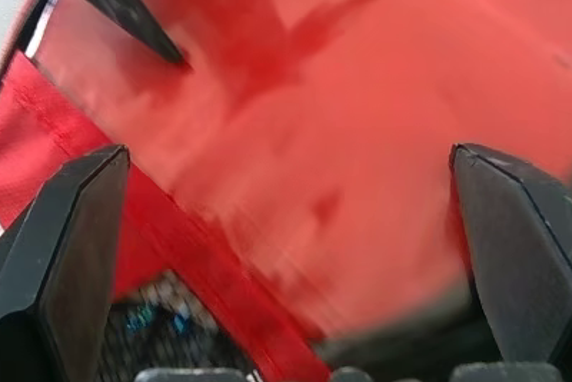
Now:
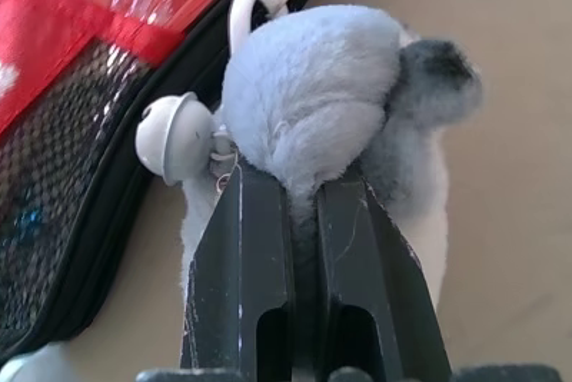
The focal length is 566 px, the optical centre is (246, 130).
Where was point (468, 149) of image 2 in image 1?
out of view
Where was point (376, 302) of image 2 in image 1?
on the gripper
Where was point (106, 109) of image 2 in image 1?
out of view
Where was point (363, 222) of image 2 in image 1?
on the gripper
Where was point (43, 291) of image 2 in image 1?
out of view
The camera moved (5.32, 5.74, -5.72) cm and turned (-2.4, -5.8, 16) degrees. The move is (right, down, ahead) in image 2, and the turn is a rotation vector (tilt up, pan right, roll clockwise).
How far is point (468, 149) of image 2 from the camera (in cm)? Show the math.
Same point in image 1: out of view, so can't triangulate
Estimated depth: about 14.0 cm
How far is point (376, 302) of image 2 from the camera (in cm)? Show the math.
Same point in image 1: it moves with the camera, so can't triangulate
Estimated depth: about 7.9 cm
